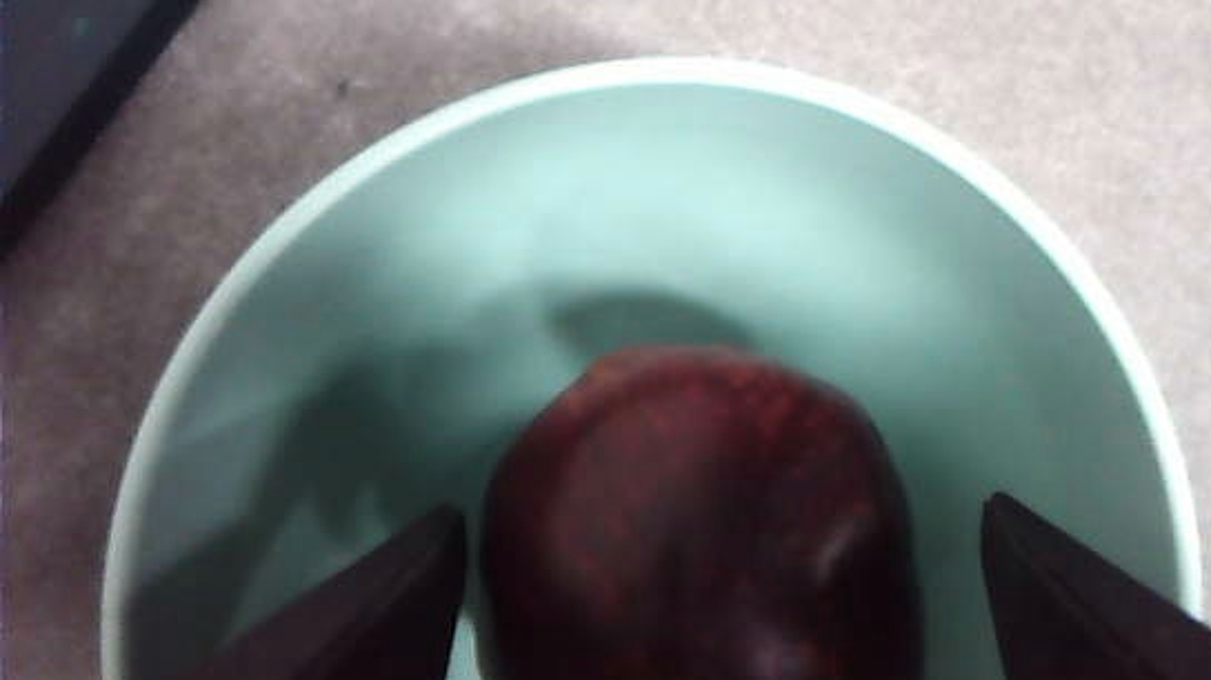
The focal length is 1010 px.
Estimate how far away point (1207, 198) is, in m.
0.188
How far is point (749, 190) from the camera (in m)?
0.147
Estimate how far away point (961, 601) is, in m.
0.146
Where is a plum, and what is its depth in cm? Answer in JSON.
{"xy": [701, 585], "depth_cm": 10.6}
